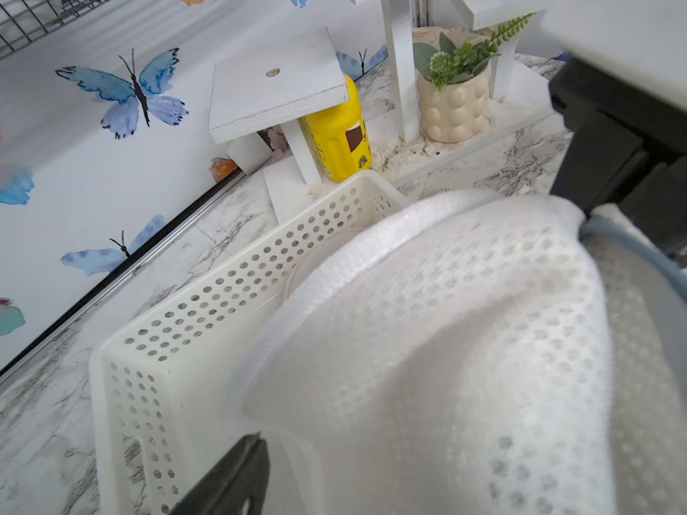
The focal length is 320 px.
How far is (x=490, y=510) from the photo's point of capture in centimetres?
5.9

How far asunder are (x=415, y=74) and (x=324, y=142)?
0.148 meters

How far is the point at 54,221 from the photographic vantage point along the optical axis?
47.1 cm

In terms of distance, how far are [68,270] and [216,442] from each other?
0.357 m

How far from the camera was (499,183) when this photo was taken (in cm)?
41.8

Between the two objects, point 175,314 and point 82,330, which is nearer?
point 175,314

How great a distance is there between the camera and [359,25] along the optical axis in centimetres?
64.4

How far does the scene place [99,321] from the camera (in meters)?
0.471

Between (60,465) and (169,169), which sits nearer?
(60,465)

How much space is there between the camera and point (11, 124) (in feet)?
1.352

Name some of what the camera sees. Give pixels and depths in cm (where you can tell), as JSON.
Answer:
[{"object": "mesh", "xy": [458, 349]}, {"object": "potted plant", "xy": [453, 103], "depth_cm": 41.3}]

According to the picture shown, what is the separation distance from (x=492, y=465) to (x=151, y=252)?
1.855 feet

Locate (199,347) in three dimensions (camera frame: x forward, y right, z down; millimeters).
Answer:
(388, -165, 100)

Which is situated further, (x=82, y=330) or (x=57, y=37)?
(x=82, y=330)

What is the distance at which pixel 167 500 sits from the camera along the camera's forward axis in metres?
0.299

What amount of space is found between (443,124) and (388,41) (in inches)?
4.82

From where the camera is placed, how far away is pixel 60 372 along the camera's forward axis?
0.440 metres

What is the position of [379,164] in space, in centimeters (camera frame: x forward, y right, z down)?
(47.5, 5.6, -12.8)
